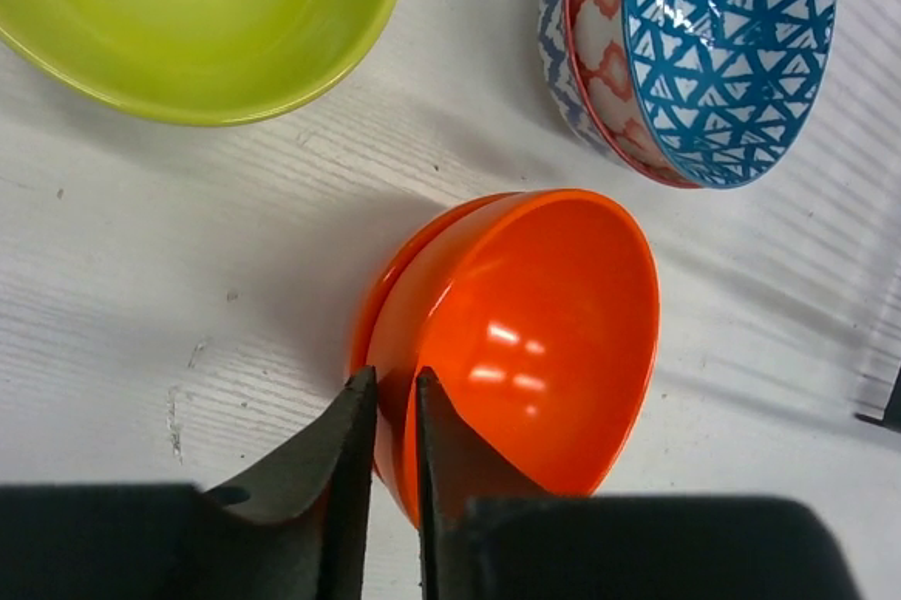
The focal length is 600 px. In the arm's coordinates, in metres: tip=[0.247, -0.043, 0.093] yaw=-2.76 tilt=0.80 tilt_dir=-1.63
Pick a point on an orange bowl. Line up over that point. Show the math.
Orange bowl: pixel (523, 294)
Going straight down, the gripper lands at: (390, 407)
Gap right in the picture ≈ 0.067 m
Gap up in the picture ≈ 0.020 m
Picture right, in the arm's axes = (cos(yaw), sin(yaw)) = (cos(-2.76), sin(-2.76)) = (-0.928, -0.372)
Picture up, in the arm's axes = (-sin(yaw), cos(yaw)) = (0.372, -0.928)
Move = gap right × picture right + gap up × picture up = 0.067 × (-0.928, -0.372) + 0.020 × (0.372, -0.928) = (-0.055, -0.043) m
Target = tip + move = (0.247, -0.043) + (-0.055, -0.043) = (0.192, -0.086) m
Length of the move = √((-0.055)² + (-0.043)²) = 0.070 m
Lined up to begin with (within 0.02 m)? 0.070 ≥ 0.02, so no
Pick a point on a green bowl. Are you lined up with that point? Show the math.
Green bowl: pixel (195, 28)
Going straight down, the gripper lands at: (390, 407)
Gap right in the picture ≈ -0.037 m
Gap up in the picture ≈ 0.101 m
Picture right, in the arm's axes = (cos(yaw), sin(yaw)) = (cos(-2.76), sin(-2.76)) = (-0.928, -0.372)
Picture up, in the arm's axes = (-sin(yaw), cos(yaw)) = (0.372, -0.928)
Move = gap right × picture right + gap up × picture up = -0.037 × (-0.928, -0.372) + 0.101 × (0.372, -0.928) = (0.072, -0.080) m
Target = tip + move = (0.247, -0.043) + (0.072, -0.080) = (0.319, -0.123) m
Length of the move = √(0.072² + (-0.080)²) = 0.108 m
Lined up (within 0.02 m)? 0.108 ≥ 0.02, so no
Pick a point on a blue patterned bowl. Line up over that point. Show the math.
Blue patterned bowl: pixel (728, 10)
Going straight down, the gripper lands at: (390, 407)
Gap right in the picture ≈ 0.161 m
Gap up in the picture ≈ 0.130 m
Picture right, in the arm's axes = (cos(yaw), sin(yaw)) = (cos(-2.76), sin(-2.76)) = (-0.928, -0.372)
Picture up, in the arm's axes = (-sin(yaw), cos(yaw)) = (0.372, -0.928)
Move = gap right × picture right + gap up × picture up = 0.161 × (-0.928, -0.372) + 0.130 × (0.372, -0.928) = (-0.101, -0.181) m
Target = tip + move = (0.247, -0.043) + (-0.101, -0.181) = (0.146, -0.224) m
Length of the move = √((-0.101)² + (-0.181)²) = 0.207 m
Lined up to begin with (within 0.02 m)? 0.207 ≥ 0.02, so no
